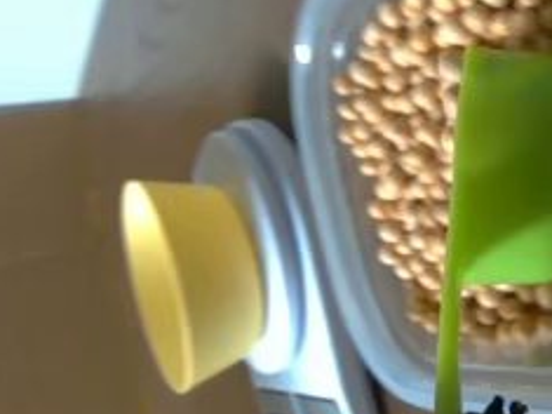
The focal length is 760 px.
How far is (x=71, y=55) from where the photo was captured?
104.7 centimetres

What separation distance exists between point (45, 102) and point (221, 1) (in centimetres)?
75.6

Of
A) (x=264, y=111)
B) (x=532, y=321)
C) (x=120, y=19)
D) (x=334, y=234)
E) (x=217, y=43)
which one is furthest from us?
(x=120, y=19)

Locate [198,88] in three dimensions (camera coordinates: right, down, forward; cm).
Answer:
(-5.4, -8.9, 59.7)

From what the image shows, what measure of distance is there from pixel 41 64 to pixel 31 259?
11.40 inches

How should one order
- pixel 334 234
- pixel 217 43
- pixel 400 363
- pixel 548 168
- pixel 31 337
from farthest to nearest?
1. pixel 31 337
2. pixel 217 43
3. pixel 334 234
4. pixel 400 363
5. pixel 548 168

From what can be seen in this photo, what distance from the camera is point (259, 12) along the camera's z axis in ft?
1.487

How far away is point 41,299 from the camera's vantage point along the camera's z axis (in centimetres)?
117.4

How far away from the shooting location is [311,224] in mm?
391

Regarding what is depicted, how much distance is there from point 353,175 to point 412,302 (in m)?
0.041

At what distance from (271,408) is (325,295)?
5.67 inches

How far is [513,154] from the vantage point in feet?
0.410

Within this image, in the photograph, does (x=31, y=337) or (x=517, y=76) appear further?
(x=31, y=337)

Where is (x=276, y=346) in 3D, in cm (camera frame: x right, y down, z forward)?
(0.2, 7.6, 42.2)

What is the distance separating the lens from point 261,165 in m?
0.408

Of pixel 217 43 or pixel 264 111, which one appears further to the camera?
pixel 217 43

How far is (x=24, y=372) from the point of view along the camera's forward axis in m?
1.151

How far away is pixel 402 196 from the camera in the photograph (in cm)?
20.8

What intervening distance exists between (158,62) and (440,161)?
1.766 ft

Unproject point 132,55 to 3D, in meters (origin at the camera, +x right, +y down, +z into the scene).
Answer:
(-0.135, -0.149, 0.797)

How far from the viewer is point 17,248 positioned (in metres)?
1.175

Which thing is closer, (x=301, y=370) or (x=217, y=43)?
(x=301, y=370)

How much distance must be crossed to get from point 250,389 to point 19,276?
64.8 cm
